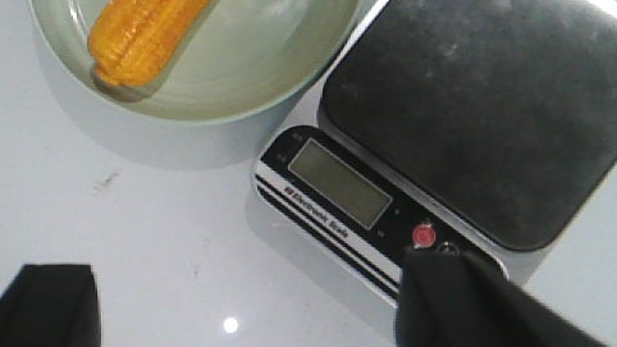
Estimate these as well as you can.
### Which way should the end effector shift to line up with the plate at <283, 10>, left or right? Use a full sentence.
Horizontally, the plate at <283, 10> is offset from the gripper to the right.

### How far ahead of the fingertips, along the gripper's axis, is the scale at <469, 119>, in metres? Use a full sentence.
The along-axis distance from the fingertips to the scale at <469, 119> works out to 0.201m.

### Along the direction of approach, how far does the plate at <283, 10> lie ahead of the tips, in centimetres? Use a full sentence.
Counting only the direction the gripper points, the plate at <283, 10> is ahead of the jaw tips by 27.0cm.

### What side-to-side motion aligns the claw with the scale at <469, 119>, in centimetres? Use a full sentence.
To line the gripper up with the scale at <469, 119>, it needs to move 11.3cm to the right.

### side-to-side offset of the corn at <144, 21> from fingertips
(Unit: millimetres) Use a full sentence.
To line the gripper up with the corn at <144, 21>, it needs to move 52mm to the left.

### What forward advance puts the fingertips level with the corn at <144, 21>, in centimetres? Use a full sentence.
The forward offset of the corn at <144, 21> from the gripper's fingertips along the approach axis is 23.6cm.

